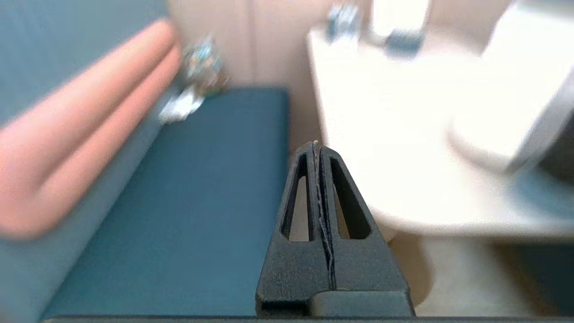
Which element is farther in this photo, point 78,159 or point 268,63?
point 268,63

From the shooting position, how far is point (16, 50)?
62.4 centimetres

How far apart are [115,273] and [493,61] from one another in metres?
0.888

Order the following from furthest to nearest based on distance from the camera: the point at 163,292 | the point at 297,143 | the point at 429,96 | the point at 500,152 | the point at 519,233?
the point at 297,143
the point at 429,96
the point at 163,292
the point at 500,152
the point at 519,233

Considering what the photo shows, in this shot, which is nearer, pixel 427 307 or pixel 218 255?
pixel 218 255

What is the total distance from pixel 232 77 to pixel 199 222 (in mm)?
987

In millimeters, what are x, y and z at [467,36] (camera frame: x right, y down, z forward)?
(738, -526, 1201)

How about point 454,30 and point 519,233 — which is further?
point 454,30

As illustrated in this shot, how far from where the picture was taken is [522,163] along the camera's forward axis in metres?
0.517

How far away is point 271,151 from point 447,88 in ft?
1.922

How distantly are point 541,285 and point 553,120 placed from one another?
0.927m

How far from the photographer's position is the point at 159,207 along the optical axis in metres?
0.850

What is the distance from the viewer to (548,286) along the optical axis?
40.63 inches

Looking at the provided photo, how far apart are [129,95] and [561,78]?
102.7 cm

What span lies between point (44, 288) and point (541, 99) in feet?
3.211

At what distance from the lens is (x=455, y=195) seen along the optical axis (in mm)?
491

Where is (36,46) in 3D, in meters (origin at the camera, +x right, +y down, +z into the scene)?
(-0.575, -0.270, 0.668)

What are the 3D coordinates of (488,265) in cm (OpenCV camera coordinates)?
(88.2, 44.5, 128.1)

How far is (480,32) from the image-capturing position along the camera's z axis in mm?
1370

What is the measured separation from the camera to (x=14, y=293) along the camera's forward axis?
54.0cm

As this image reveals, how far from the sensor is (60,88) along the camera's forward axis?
0.709 metres

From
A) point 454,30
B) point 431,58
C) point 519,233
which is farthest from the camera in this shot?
point 454,30

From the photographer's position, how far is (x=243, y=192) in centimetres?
89.6
